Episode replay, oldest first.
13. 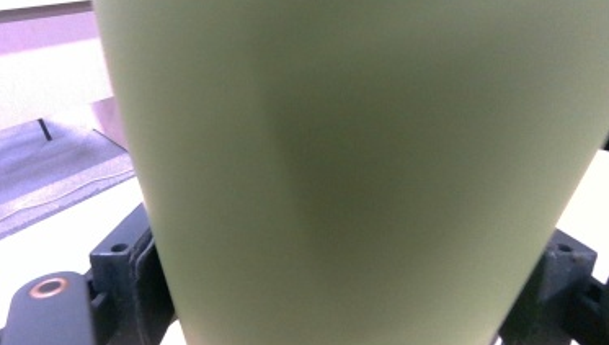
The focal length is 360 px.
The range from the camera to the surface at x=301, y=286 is 54 mm.
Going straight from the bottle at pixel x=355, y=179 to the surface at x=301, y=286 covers 20 mm.
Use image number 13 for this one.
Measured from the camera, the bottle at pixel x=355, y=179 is 45 mm away.
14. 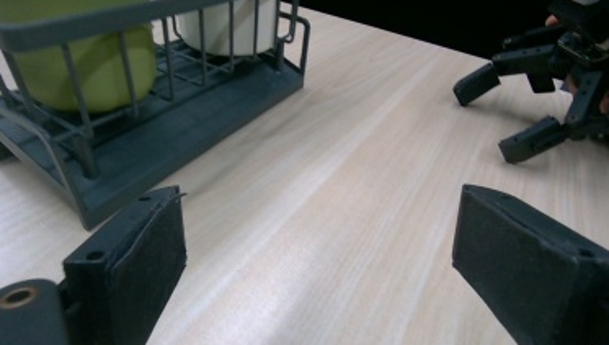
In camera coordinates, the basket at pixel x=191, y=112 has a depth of 248 mm.
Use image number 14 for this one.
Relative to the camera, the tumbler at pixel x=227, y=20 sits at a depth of 245 mm.
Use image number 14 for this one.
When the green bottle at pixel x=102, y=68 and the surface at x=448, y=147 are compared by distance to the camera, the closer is the green bottle at pixel x=102, y=68.
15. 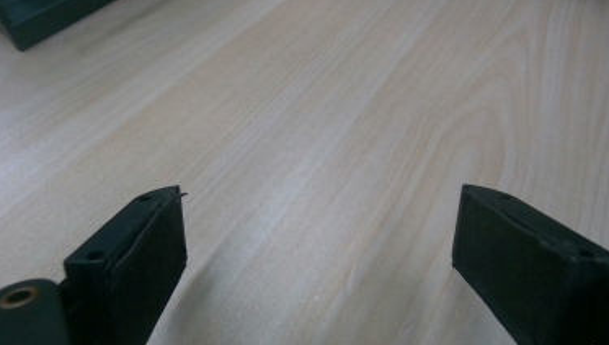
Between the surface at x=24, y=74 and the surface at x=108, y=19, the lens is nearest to the surface at x=24, y=74.
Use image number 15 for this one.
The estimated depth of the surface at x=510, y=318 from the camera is 78 mm.
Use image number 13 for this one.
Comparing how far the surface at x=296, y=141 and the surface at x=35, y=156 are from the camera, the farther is the surface at x=35, y=156.
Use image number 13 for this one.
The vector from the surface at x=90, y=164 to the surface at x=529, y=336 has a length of 1826 mm.
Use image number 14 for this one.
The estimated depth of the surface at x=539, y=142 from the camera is 265 mm.
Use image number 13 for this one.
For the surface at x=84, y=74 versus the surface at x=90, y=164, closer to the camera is the surface at x=84, y=74.
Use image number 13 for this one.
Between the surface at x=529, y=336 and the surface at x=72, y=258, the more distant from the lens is the surface at x=72, y=258.
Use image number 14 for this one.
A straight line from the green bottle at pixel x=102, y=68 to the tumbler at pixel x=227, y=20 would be 105 mm long.
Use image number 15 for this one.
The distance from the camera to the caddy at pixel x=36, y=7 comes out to 171 mm.
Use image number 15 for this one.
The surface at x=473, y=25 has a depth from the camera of 214 mm.
